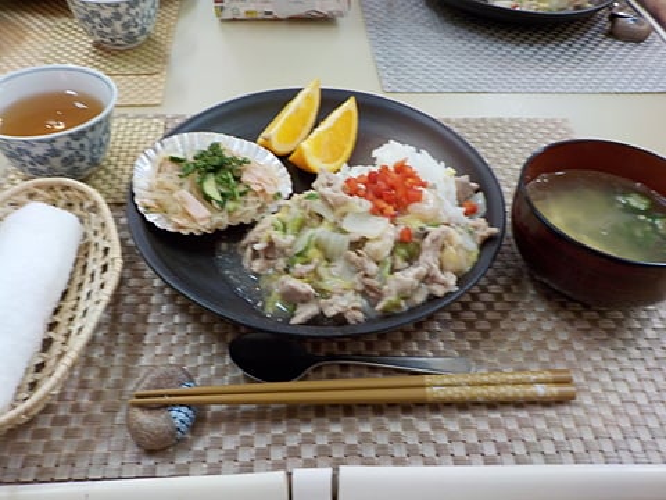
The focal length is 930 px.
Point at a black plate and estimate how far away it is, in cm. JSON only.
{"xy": [372, 134], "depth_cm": 65.3}
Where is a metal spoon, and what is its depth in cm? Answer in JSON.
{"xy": [299, 359], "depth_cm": 49.7}
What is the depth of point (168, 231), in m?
0.556
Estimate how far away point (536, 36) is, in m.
0.814
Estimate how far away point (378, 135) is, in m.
0.651
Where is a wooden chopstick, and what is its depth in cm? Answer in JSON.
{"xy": [391, 396], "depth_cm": 48.2}
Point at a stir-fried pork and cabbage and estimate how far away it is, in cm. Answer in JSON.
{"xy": [368, 239], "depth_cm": 54.2}
